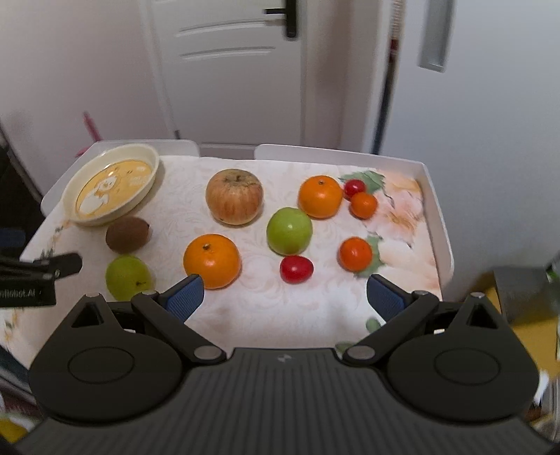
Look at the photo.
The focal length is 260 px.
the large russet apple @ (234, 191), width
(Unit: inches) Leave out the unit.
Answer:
2.8
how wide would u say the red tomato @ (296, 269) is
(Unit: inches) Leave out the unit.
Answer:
1.4
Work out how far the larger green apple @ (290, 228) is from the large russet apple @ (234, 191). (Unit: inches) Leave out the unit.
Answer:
3.1
